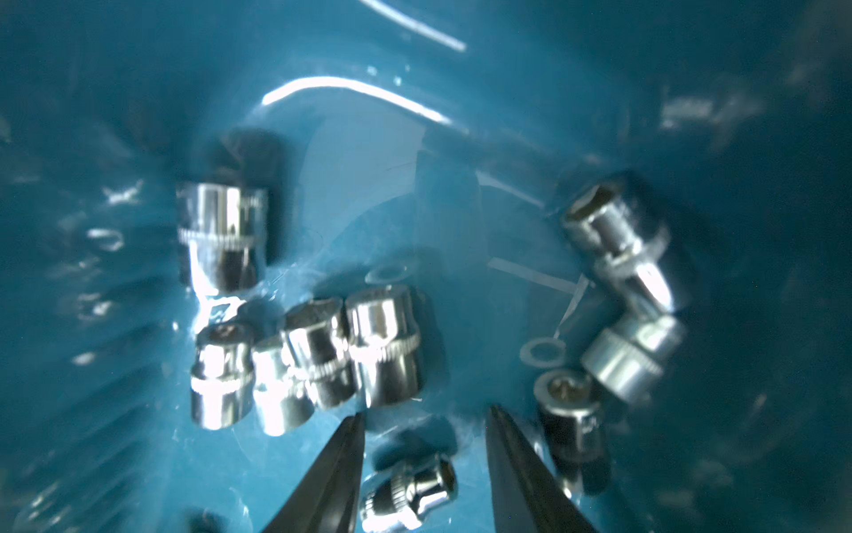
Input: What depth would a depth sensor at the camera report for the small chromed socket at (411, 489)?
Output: 8.9 cm
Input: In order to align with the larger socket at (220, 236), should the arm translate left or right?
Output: left
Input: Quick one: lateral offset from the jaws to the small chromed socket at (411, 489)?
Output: 0.3 cm left
